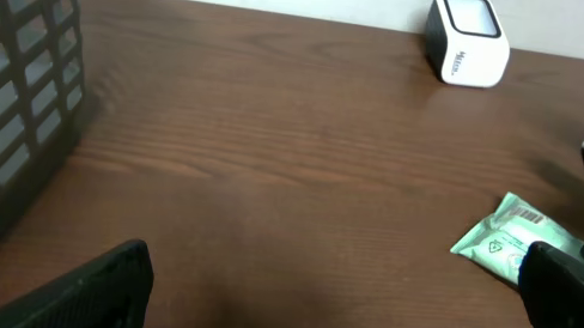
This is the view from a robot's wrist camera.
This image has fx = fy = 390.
Could you estimate how far the wipes packet is from the fingertips of the gripper? (in cm)

~24.2 cm

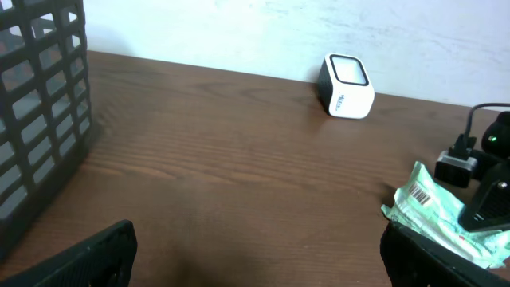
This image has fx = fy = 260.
Could you estimate how far the wipes packet is from the fingertips of the gripper? (in cm)

~27.3 cm

